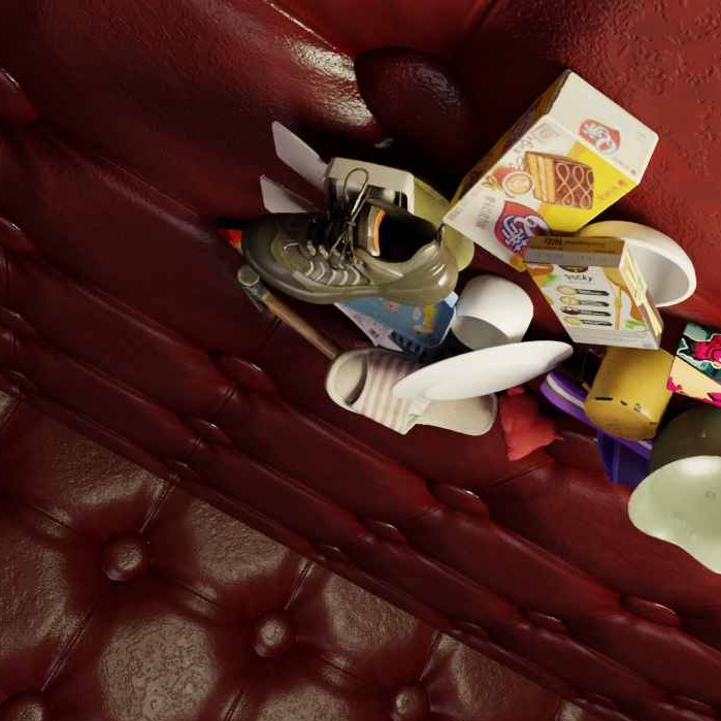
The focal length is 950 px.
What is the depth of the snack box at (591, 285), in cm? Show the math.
Opposite edges: (529, 239), (659, 347)
Real size parallel to the image plane ≈ 17.9 cm
Size in pixels = √((659 - 529)² + (347 - 239)²) = 169 px
Distance = focal length · real size / size in pixels = 950 · 17.9 / 169 = 100.6 cm
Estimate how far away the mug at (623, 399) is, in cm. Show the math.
Opposite edges: (629, 348), (629, 440)
Real size parallel to the image plane ≈ 11.5 cm
Size in pixels = 440 - 348 = 92 px
Distance = focal length · real size / size in pixels = 950 · 11.5 / 92 = 118.8 cm
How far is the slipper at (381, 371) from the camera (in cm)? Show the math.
Opposite edges: (331, 364), (488, 431)
Real size parallel to the image plane ≈ 25.2 cm
Size in pixels = √((488 - 331)² + (431 - 364)²) = 171 px
Distance = focal length · real size / size in pixels = 950 · 25.2 / 171 = 140.0 cm
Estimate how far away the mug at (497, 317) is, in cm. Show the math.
Opposite edges: (454, 312), (533, 312)
Real size parallel to the image plane ≈ 10.0 cm
Size in pixels = 533 - 454 = 79 px
Distance = focal length · real size / size in pixels = 950 · 10.0 / 79 = 120.3 cm
